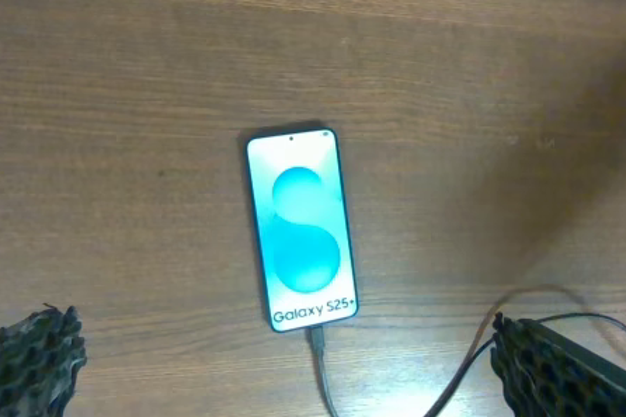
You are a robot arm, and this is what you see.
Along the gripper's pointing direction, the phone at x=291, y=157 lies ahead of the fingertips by 10 inches.
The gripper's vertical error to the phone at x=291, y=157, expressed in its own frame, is 3 inches down.
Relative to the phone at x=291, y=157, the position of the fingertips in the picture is lower.
